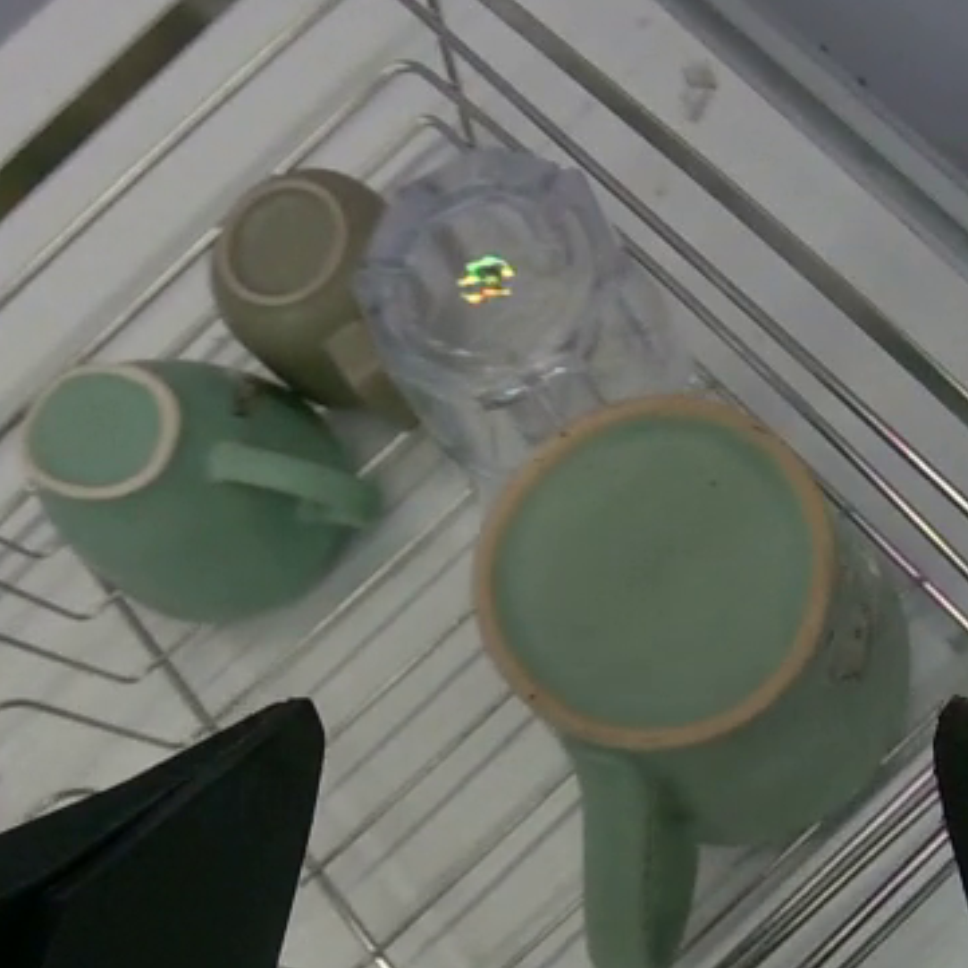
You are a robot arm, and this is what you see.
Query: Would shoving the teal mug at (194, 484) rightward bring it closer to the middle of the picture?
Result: yes
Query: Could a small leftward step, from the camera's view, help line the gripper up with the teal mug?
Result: yes
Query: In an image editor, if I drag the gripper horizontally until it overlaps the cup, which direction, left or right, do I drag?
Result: left
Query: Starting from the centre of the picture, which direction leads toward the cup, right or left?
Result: left
